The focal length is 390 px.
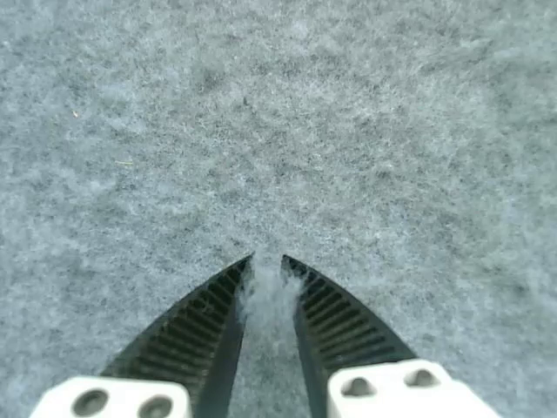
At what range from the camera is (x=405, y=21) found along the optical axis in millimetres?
148

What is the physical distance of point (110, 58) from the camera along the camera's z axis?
0.492ft

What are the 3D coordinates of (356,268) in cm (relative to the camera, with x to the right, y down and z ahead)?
(2.8, 2.2, 13.9)

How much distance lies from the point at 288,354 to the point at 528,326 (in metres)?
0.083

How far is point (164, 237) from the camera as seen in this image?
14.2cm

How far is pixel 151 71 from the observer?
14.9cm

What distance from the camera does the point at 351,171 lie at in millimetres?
143

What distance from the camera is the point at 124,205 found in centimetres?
14.4

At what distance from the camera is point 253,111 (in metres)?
0.146

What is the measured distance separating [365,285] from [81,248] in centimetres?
10.2

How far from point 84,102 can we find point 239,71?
0.059m

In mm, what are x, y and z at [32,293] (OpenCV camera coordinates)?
(-88, 31, 141)

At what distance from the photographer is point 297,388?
5.19 inches

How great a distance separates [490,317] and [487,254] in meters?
0.021

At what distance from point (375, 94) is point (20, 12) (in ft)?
0.465

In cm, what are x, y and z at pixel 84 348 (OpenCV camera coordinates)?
(-6.8, 5.0, 13.8)

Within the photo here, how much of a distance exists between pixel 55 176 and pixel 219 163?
61mm

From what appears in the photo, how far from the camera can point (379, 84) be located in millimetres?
146
